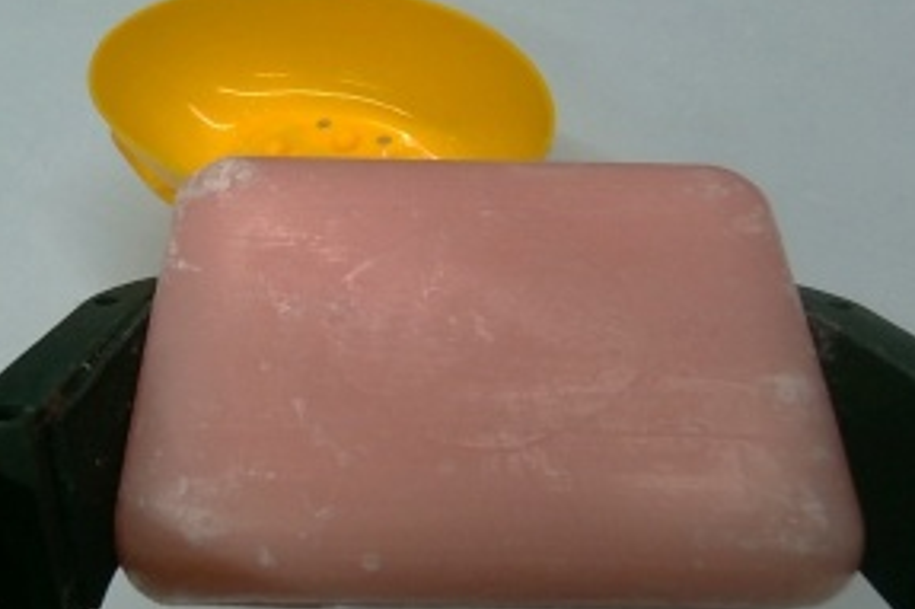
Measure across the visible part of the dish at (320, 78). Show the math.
True span ≈ 10.9 cm
Edges: (93, 102), (524, 54)
Span in the image = √((524 − 93)² + (102 − 54)²) = 434 px
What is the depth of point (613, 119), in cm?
22.5
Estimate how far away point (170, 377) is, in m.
0.07
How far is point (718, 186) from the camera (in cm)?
8.3
